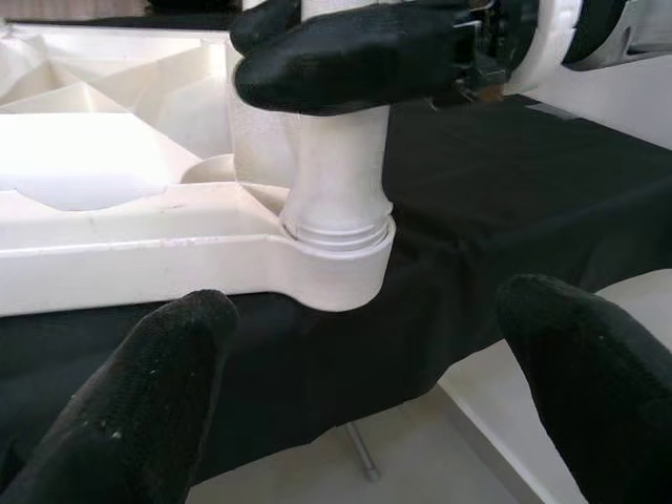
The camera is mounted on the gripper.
For the log: distance between pixel x=532, y=324 and pixel x=343, y=179?
A) 12.7 cm
B) 21.0 cm
=> A
Relative to the camera, is pixel x=171, y=478 farther off than pixel x=343, y=179?
A) No
B) Yes
=> A
Pixel x=431, y=376 and pixel x=655, y=218: how much farther off is the second one?
A) 3.2 cm
B) 5.8 cm
=> B
Depth reading at pixel x=532, y=324?
A) 8.6 cm
B) 15.5 cm
=> A
Which is farther from the spot the photo was taken from, pixel x=133, y=253 or pixel x=305, y=384?
A) pixel x=305, y=384
B) pixel x=133, y=253
=> A
How distant is pixel x=431, y=376 from pixel x=655, y=218?
A) 10.7 cm
B) 6.9 cm
C) 16.4 cm
D) 25.2 cm
=> D
